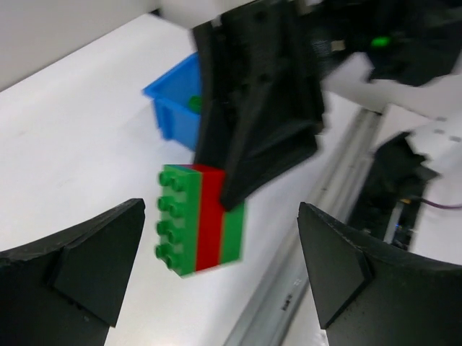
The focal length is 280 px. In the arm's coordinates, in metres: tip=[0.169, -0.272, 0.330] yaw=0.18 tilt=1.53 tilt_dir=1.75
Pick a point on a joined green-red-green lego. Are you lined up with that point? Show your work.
Joined green-red-green lego: at (201, 236)
Spot straight below the gripper: (217, 233)
Gap right in the picture ≈ -0.010 m
Gap up in the picture ≈ -0.003 m
Picture right, in the arm's axes = (cos(yaw), sin(yaw)) = (cos(0.18), sin(0.18)) = (0.984, 0.179)
Picture up, in the arm's axes = (-sin(yaw), cos(yaw)) = (-0.179, 0.984)
Move = gap right * picture right + gap up * picture up = -0.010 * (0.984, 0.179) + (-0.003) * (-0.179, 0.984) = (-0.009, -0.005) m
Goal = tip + move = (0.169, -0.272) + (-0.009, -0.005) = (0.160, -0.277) m
Distance to move = sqrt((-0.009)^2 + (-0.005)^2) = 0.010 m
Lined up (within 0.02 m)? 0.010 < 0.02, so yes
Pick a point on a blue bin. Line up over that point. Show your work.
Blue bin: at (175, 129)
Spot straight below the gripper: (217, 233)
Gap right in the picture ≈ -0.085 m
Gap up in the picture ≈ 0.322 m
Picture right, in the arm's axes = (cos(yaw), sin(yaw)) = (cos(0.18), sin(0.18)) = (0.984, 0.179)
Picture up, in the arm's axes = (-sin(yaw), cos(yaw)) = (-0.179, 0.984)
Move = gap right * picture right + gap up * picture up = -0.085 * (0.984, 0.179) + 0.322 * (-0.179, 0.984) = (-0.141, 0.302) m
Goal = tip + move = (0.169, -0.272) + (-0.141, 0.302) = (0.028, 0.030) m
Distance to move = sqrt((-0.141)^2 + 0.302^2) = 0.333 m
Lined up before the move (within 0.02 m)? 0.333 >= 0.02, so no
